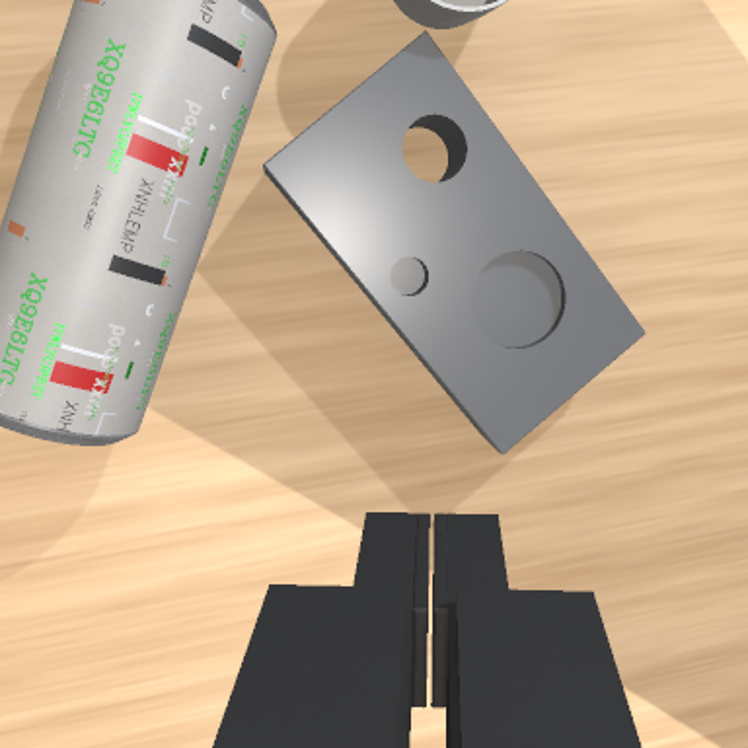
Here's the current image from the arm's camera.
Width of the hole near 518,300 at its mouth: 3.2 centimetres
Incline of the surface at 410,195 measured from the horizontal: 0°
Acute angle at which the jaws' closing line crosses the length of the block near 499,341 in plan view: 50°
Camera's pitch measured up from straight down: 12°
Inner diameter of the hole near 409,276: 1.2 centimetres
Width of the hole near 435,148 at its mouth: 2.0 centimetres
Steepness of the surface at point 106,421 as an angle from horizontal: 47°
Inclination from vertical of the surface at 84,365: 68°
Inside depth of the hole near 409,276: 0.8 centimetres
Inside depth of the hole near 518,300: 0.4 centimetres
